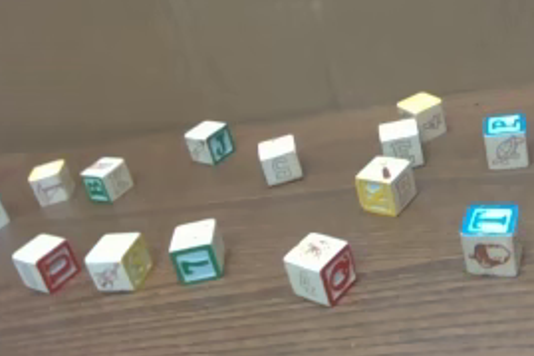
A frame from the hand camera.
To fit around the plain cream cube, the fingers should spread 4 cm.
The camera's distance to the plain cream cube comes out to 44 cm.
